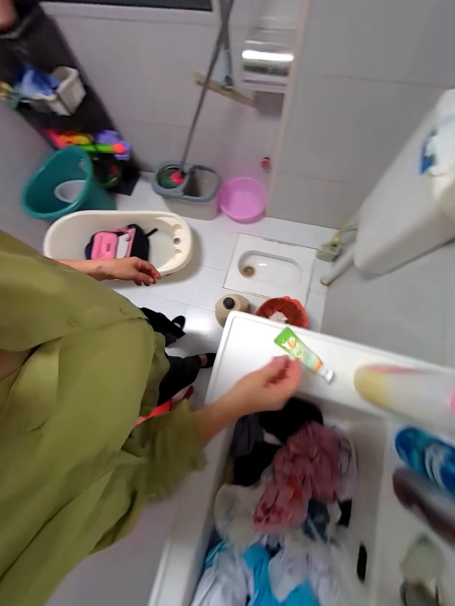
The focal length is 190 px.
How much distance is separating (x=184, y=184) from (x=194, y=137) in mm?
368

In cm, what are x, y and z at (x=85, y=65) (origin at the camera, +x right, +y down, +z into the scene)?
(-76.7, -128.1, 105.0)

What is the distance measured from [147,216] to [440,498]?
157.4 centimetres

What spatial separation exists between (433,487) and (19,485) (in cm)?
52.7

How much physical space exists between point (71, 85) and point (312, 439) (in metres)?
1.766

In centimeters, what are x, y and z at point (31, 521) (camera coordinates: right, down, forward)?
(-14.8, 16.6, 14.7)

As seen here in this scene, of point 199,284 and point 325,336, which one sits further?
point 199,284

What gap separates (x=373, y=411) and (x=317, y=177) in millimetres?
1324

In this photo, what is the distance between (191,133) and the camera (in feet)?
4.207

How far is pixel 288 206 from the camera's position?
4.598ft

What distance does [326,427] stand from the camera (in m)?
0.479

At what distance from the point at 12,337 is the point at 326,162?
1.498m

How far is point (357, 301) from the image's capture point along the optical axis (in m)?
1.295

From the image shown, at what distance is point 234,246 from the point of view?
1.528 meters

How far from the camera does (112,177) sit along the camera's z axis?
1.493 meters

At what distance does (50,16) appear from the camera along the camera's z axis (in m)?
0.858

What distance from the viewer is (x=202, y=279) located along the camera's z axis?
1.428m

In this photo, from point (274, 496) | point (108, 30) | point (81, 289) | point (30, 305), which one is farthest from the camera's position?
point (108, 30)

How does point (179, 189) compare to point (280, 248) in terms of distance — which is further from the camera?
point (280, 248)

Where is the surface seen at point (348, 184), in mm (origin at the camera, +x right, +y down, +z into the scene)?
(705, -692, 1136)

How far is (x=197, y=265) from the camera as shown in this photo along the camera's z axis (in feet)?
4.771

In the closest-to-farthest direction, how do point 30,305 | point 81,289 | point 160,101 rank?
point 30,305
point 81,289
point 160,101

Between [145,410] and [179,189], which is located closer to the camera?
[145,410]
